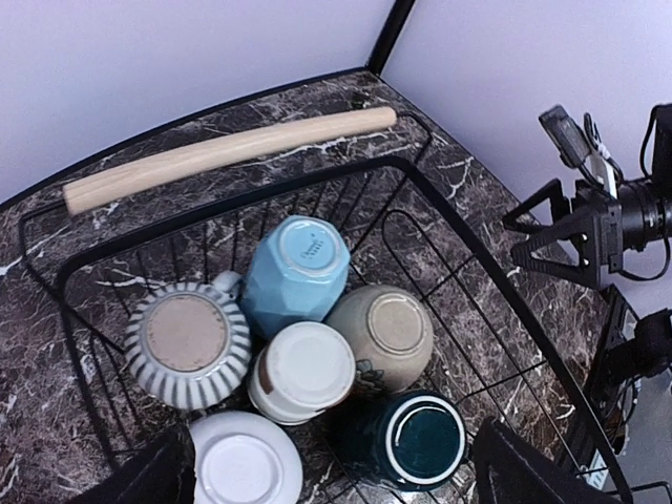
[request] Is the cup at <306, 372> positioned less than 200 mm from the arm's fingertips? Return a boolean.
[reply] True
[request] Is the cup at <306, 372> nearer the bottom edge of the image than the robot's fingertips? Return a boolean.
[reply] False
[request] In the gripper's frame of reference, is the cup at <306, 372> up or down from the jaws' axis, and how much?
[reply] 86 mm down
